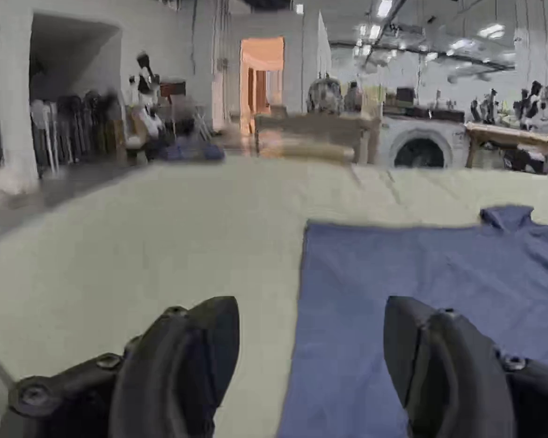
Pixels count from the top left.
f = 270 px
The real-world distance between pixel (158, 233) and pixel (157, 0) is approximately 262.2 in.
Out of pixel (157, 0) and pixel (150, 277), the one further from the camera is pixel (157, 0).
The depth gap between pixel (438, 244) and the farther pixel (158, 233) is 2.9 in.
Checking pixel (380, 237) against pixel (281, 281), the one with less depth is pixel (281, 281).
The depth of pixel (174, 115) is 199.3 in.
As the crow flies, pixel (150, 277) to pixel (438, 244) is 21.2 in.
